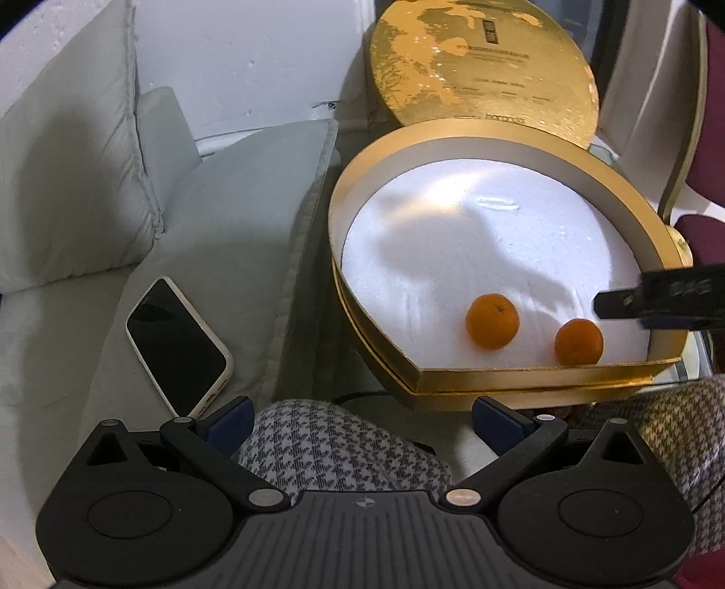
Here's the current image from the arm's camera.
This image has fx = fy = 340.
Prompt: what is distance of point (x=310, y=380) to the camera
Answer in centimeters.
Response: 32.2

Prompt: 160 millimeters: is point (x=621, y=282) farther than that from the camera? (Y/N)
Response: Y

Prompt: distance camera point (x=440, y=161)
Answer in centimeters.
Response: 39.7

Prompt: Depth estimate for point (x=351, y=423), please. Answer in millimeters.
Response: 248

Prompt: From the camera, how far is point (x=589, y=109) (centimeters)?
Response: 35.9

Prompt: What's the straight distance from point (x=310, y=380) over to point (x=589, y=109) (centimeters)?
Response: 55.6

